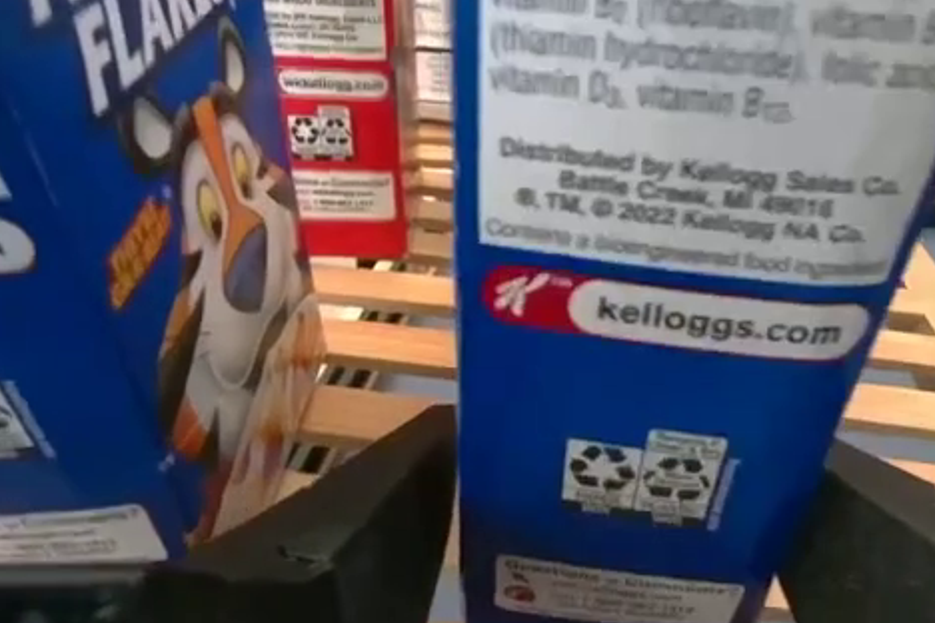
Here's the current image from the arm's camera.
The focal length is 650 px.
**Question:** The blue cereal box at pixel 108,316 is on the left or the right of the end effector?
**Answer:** Left

